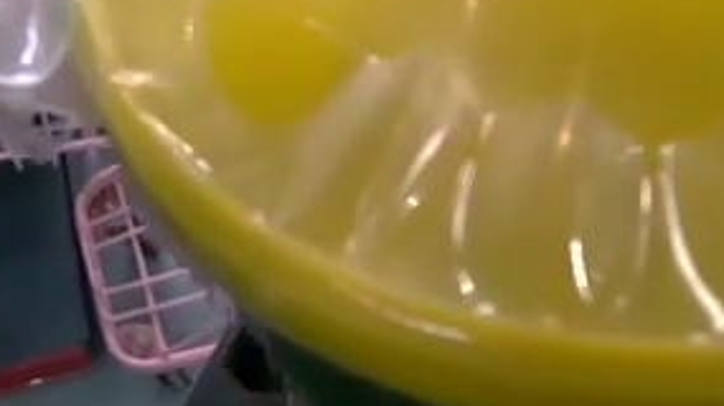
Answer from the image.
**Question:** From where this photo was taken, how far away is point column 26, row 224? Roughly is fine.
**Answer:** 113cm

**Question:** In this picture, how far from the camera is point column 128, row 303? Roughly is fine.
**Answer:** 110cm

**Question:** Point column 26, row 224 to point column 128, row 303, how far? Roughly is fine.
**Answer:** 17cm

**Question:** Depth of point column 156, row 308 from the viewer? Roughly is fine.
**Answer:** 109cm

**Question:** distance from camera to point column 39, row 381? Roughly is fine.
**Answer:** 113cm

